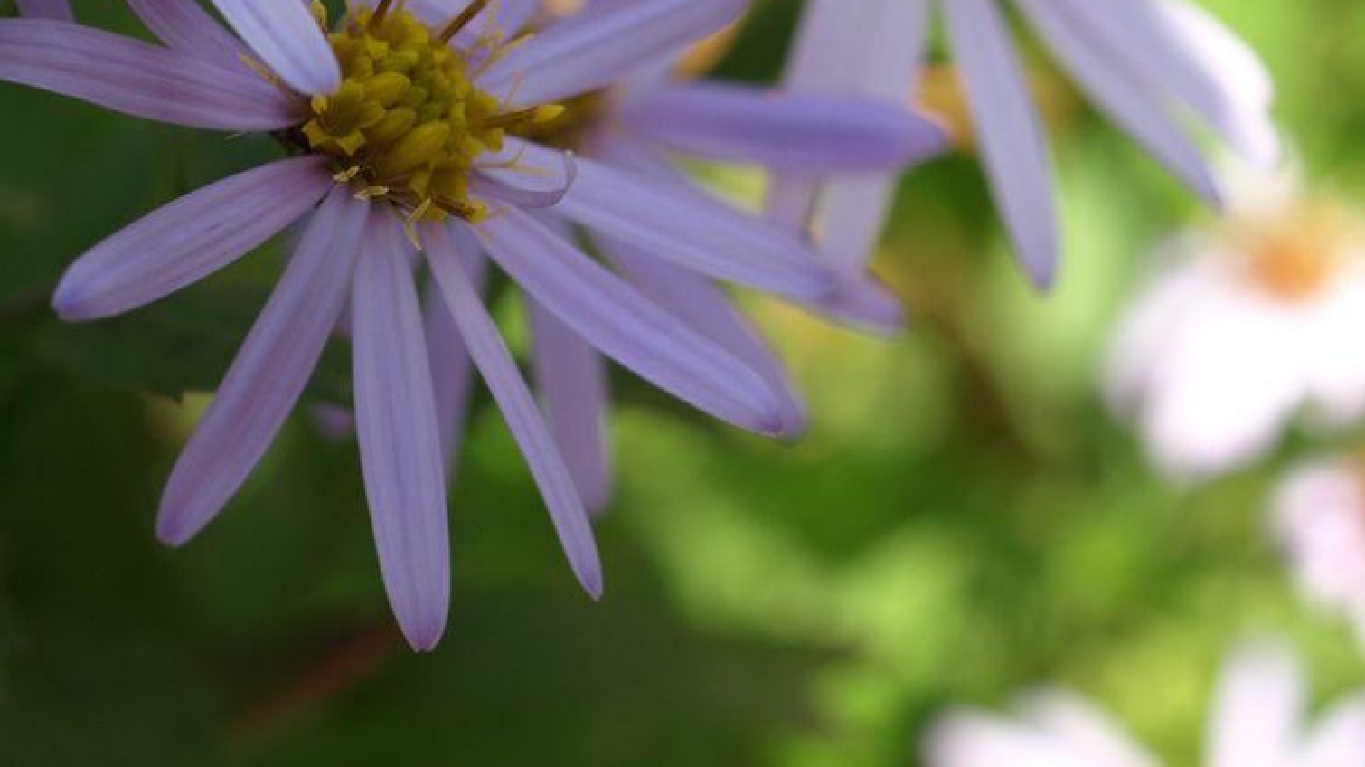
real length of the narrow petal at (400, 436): 1.3cm.
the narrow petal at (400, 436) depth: 9.2cm.
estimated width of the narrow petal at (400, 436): 0.2cm.
